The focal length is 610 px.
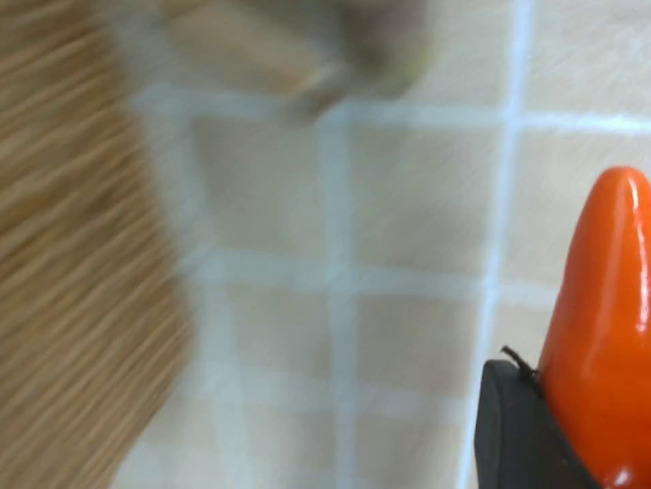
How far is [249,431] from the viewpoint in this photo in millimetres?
204

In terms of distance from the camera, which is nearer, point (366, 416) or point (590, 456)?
point (590, 456)

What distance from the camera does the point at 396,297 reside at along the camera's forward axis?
6.47 inches

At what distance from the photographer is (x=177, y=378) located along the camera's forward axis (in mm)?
196

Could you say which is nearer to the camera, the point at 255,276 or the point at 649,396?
the point at 649,396

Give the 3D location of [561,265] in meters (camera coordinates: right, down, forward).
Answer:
(0.057, 0.005, 0.147)

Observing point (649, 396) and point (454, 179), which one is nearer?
point (649, 396)

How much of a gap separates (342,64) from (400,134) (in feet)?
0.066

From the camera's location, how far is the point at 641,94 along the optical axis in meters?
0.122

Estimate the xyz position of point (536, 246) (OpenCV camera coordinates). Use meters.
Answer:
(0.051, 0.000, 0.146)

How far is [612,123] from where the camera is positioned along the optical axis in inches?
4.97

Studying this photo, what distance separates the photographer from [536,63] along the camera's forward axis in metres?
0.122

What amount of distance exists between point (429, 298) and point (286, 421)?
0.230 feet

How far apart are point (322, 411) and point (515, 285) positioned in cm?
7.7

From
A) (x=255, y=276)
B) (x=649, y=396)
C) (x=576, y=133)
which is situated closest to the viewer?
(x=649, y=396)

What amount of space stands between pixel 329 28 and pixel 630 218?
73 mm

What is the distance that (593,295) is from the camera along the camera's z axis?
0.286ft

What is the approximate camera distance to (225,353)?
189mm

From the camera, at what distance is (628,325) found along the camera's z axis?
0.084 metres

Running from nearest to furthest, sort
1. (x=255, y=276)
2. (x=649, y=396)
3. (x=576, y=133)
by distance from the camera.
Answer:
(x=649, y=396) → (x=576, y=133) → (x=255, y=276)

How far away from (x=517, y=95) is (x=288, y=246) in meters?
0.069

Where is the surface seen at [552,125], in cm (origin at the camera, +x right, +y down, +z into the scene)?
(4.8, -2.5, 12.9)

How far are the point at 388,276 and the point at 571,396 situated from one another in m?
0.076
